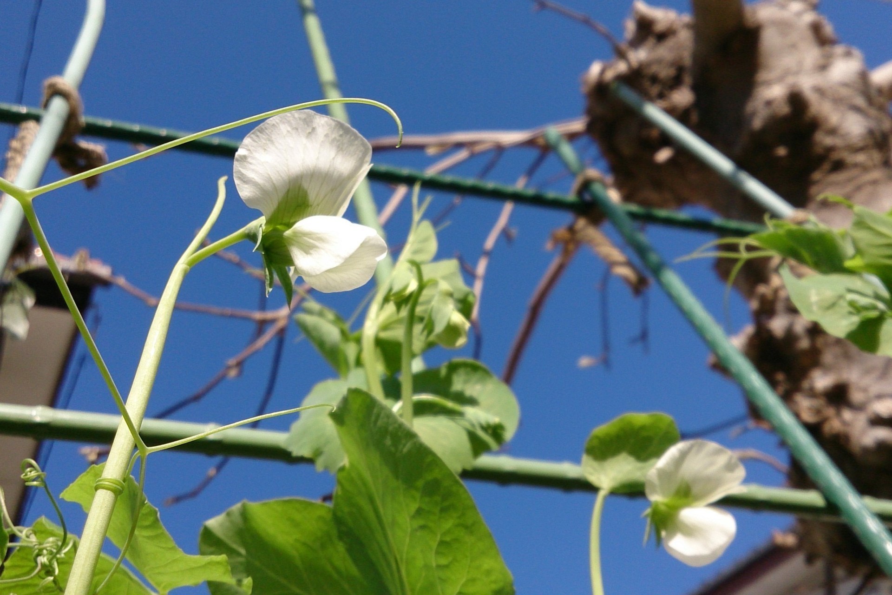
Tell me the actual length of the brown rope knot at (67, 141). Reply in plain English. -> It's 0.056 meters long.
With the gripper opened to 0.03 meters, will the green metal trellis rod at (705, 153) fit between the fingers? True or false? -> true
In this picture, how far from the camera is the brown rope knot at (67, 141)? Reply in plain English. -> 0.536 meters, roughly.
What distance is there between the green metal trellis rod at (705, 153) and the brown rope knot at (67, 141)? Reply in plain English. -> roughly 0.480 meters
